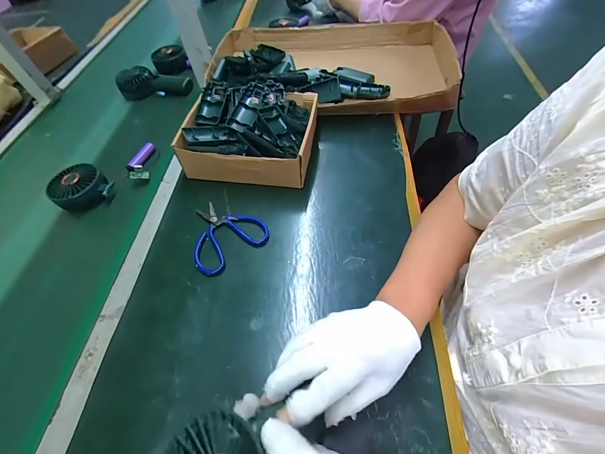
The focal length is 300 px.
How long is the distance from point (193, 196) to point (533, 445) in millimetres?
495

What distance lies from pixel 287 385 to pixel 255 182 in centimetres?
32.3

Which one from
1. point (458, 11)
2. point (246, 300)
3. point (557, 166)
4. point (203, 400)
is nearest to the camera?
point (557, 166)

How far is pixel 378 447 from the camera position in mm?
299

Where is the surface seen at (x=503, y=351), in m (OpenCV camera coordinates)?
(0.162, 0.101, 0.242)

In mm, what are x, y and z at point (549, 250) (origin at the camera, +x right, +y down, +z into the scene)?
(190, 18, 231)

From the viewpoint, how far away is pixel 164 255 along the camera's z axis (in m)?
0.44

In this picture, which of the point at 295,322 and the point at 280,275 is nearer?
the point at 295,322

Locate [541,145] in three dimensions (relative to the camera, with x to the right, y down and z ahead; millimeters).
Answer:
(205, -70, 257)

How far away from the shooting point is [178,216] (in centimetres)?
48.0

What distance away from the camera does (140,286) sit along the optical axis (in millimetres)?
416

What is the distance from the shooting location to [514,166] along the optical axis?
285 mm

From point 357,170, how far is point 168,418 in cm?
43.4

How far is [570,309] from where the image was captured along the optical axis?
0.20 meters

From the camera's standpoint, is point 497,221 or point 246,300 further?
point 246,300

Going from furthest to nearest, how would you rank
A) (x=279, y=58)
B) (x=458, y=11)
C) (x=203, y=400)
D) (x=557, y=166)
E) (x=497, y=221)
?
1. (x=458, y=11)
2. (x=279, y=58)
3. (x=203, y=400)
4. (x=497, y=221)
5. (x=557, y=166)

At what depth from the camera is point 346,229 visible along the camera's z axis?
0.45 metres

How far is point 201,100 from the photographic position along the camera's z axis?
53.2cm

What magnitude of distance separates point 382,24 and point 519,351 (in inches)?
31.14

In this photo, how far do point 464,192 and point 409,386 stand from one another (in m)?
0.23

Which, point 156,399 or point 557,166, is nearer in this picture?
point 557,166

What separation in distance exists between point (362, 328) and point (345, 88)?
48.4cm

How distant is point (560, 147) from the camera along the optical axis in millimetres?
226
